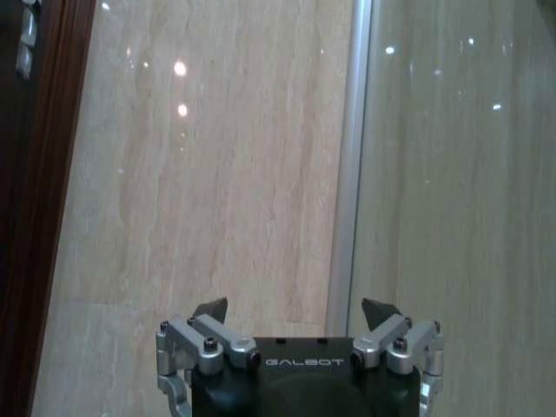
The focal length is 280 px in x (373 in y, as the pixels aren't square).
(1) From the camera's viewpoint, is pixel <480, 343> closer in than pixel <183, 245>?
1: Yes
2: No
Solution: 2
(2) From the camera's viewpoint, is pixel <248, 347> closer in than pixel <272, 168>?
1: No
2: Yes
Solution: 2
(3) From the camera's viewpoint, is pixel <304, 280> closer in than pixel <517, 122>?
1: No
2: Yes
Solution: 2
